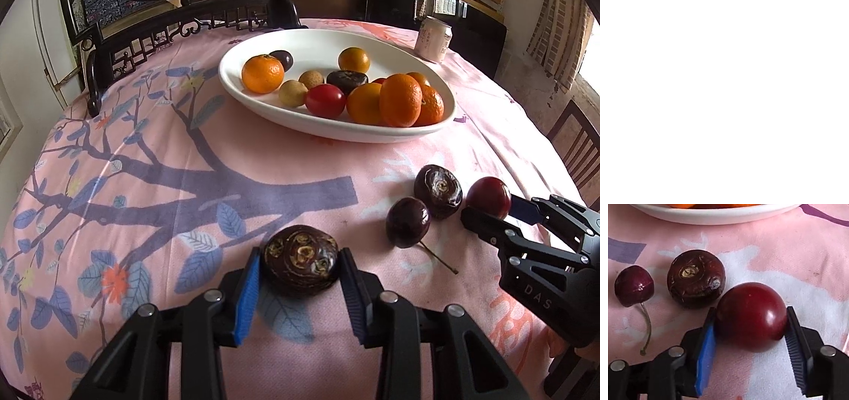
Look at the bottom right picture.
**How far does the surface at (722, 244) lie from the point of view of this shot?
1) 25.3 cm 2) 16.1 cm 3) 10.3 cm 4) 39.8 cm**
2

**Relative to the camera, is the red plum located at (751, 315) nearer than the surface at (793, 305)?
1) Yes 2) No**
1

**I want to know how far the surface at (792, 383) is from the camera.
1) 21.4 cm 2) 5.7 cm 3) 2.9 cm 4) 11.0 cm**
4

**Distance of the surface at (793, 305) relative to the surface at (628, 247)?
1) 15.1 cm 2) 29.3 cm 3) 109.8 cm 4) 56.7 cm**
1

**What's the range from the camera to the surface at (628, 247)?
1) 11.5 cm 2) 17.1 cm**
2

**Distance from the red plum located at (751, 315) to the surface at (632, 218)?
1) 17.2 cm 2) 7.7 cm 3) 11.5 cm**
1

